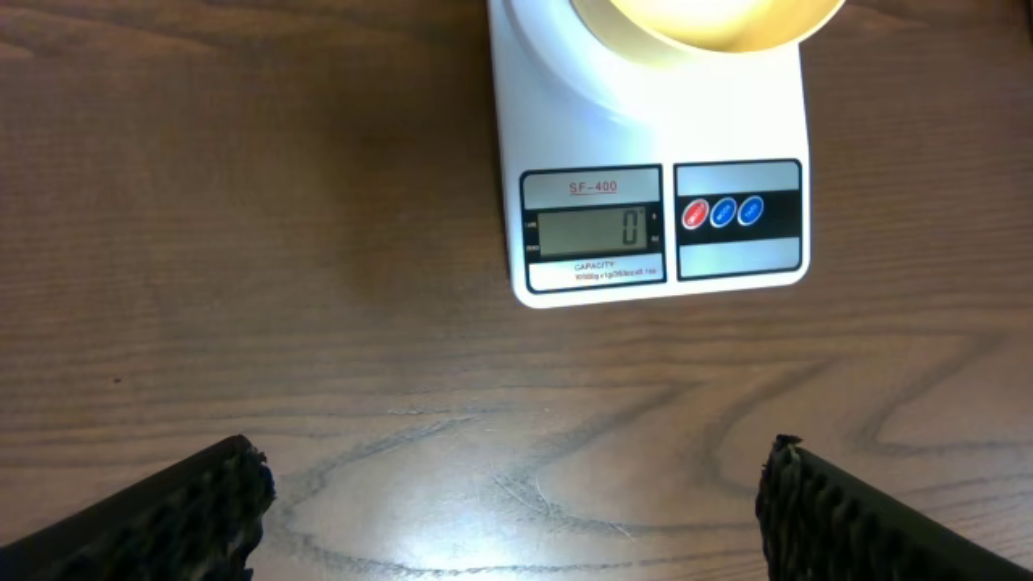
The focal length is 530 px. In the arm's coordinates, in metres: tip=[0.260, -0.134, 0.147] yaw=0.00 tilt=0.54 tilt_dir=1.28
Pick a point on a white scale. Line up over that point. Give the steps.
White scale: pixel (657, 155)
Where the gripper would land: (460, 381)
Gap right in the picture ≈ 0.087 m
Gap up in the picture ≈ 0.106 m
Picture right, in the arm's axes = (cos(yaw), sin(yaw)) = (cos(0.00), sin(0.00)) = (1.000, 0.000)
Picture up, in the arm's axes = (-sin(yaw), cos(yaw)) = (0.000, 1.000)
Move = gap right × picture right + gap up × picture up = 0.087 × (1.000, 0.000) + 0.106 × (0.000, 1.000) = (0.087, 0.106) m
New position = tip + move = (0.260, -0.134) + (0.087, 0.106) = (0.347, -0.028) m
Distance to move = √(0.087² + 0.106²) = 0.137 m
Lined up already (within 0.02 m)? 0.137 ≥ 0.02, so no
